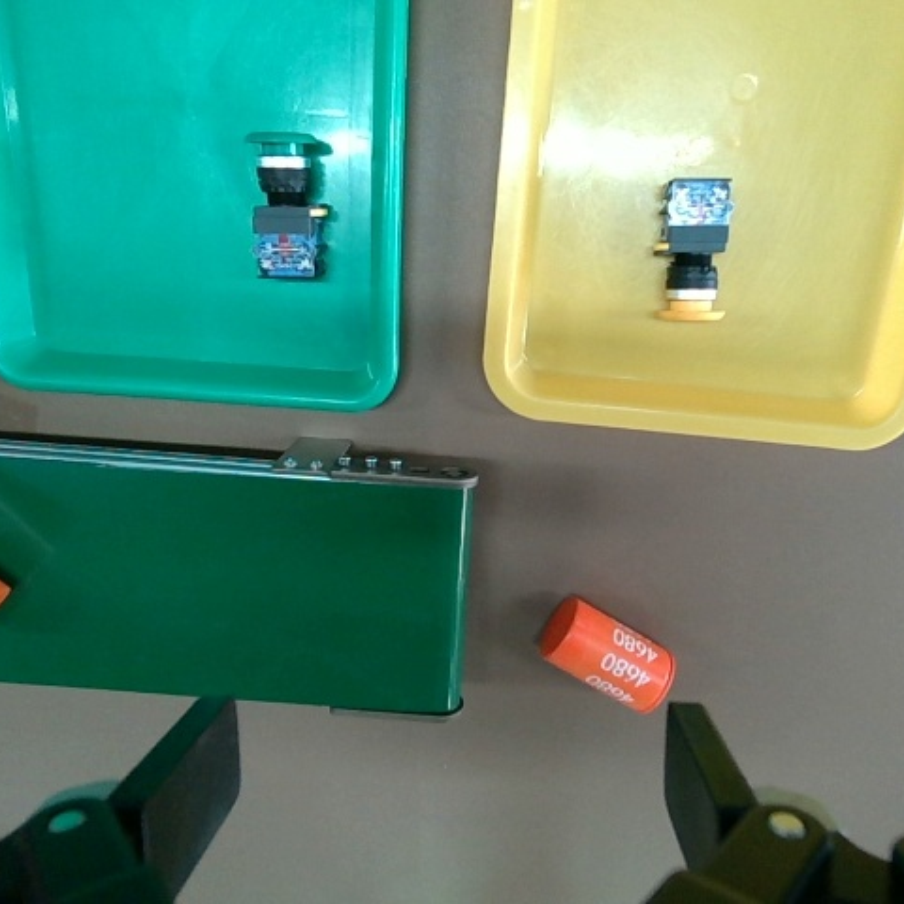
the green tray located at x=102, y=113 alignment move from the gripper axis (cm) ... 22.1 left / 22.6 up
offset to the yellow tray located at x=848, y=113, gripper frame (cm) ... 20.6 right / 22.3 up / 27.1 forward
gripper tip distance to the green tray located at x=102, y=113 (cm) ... 42.4
